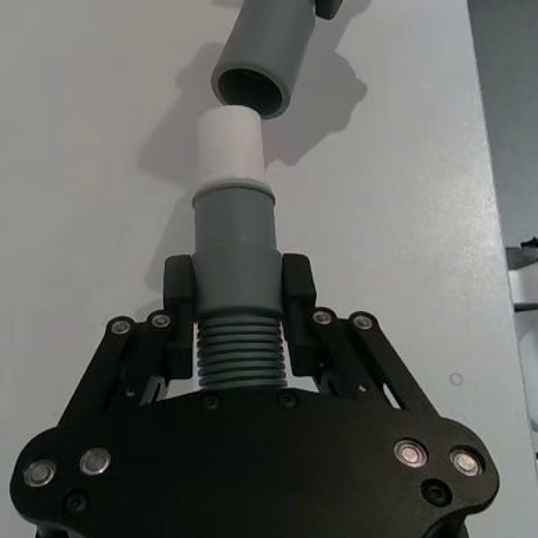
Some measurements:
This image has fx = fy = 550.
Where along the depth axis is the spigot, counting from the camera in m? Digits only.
0.160
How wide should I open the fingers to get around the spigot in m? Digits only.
0.019
